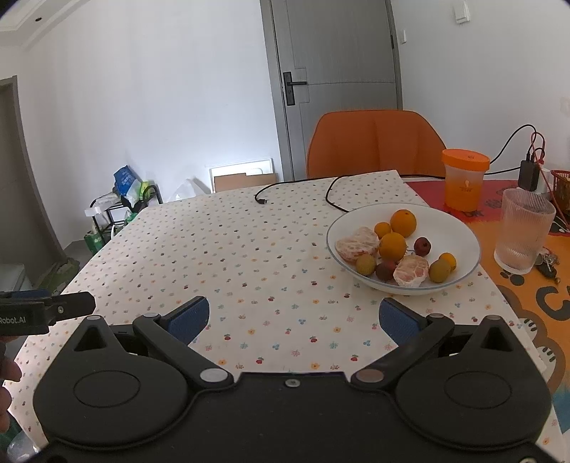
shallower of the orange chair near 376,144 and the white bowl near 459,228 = The white bowl.
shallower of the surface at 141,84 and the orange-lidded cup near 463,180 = The orange-lidded cup near 463,180.
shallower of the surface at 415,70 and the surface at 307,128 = The surface at 415,70.
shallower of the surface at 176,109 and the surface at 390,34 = The surface at 390,34.
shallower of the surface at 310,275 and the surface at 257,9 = The surface at 310,275.
